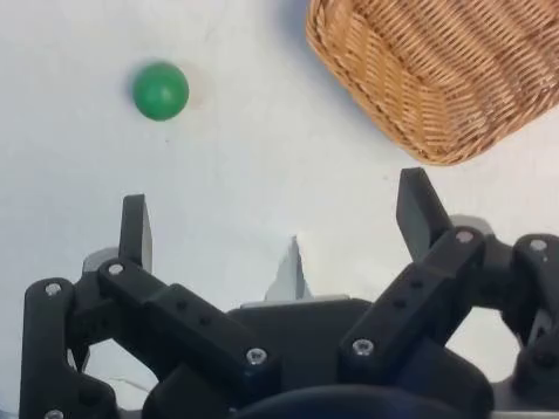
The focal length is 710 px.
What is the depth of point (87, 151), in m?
0.630
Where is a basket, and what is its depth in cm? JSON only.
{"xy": [442, 70], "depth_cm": 55.2}
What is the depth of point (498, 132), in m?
0.542
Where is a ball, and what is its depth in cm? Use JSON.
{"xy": [159, 90], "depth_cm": 54.2}
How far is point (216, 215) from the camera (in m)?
0.681
